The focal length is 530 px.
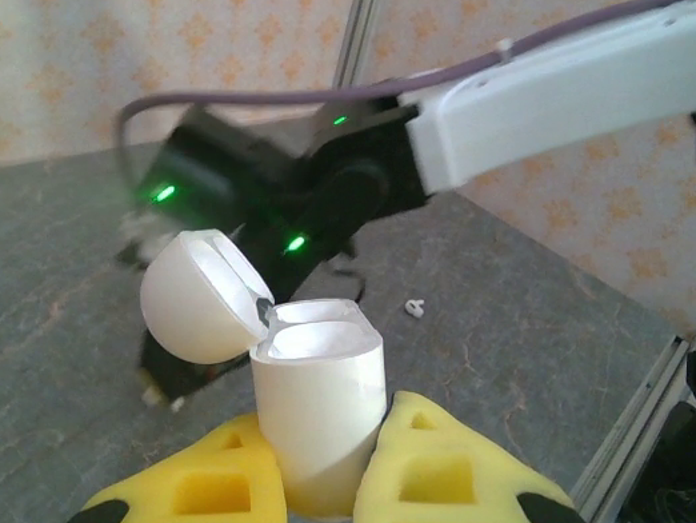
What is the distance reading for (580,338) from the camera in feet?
2.18

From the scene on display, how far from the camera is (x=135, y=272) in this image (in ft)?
1.81

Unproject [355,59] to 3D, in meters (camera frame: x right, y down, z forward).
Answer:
(0.014, -0.391, 1.001)

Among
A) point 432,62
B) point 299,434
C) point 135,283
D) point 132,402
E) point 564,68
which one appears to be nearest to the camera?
point 299,434

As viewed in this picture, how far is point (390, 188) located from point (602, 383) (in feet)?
1.46

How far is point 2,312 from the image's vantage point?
1.524 ft

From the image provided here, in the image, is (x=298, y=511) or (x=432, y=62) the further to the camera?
(x=432, y=62)

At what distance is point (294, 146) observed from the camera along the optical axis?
2.938 feet

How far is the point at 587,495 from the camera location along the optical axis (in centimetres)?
48.4

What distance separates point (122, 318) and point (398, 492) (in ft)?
1.60

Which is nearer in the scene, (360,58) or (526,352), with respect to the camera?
(526,352)

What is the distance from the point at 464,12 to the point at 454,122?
68.3 cm

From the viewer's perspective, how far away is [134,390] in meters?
0.44

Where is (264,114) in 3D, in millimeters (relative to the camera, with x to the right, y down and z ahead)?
(-154, -272, 949)

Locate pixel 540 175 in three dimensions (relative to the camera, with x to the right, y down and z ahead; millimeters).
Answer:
(309, -139, 857)

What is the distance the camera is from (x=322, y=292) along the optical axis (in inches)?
23.85

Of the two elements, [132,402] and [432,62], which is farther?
[432,62]

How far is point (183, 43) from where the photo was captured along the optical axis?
748 millimetres

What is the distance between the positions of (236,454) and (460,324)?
0.57 metres

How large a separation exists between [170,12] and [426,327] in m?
0.55

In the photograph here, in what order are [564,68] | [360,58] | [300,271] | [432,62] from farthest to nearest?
1. [360,58]
2. [432,62]
3. [300,271]
4. [564,68]

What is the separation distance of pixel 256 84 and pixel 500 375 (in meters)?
0.63

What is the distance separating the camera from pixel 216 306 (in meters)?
0.08
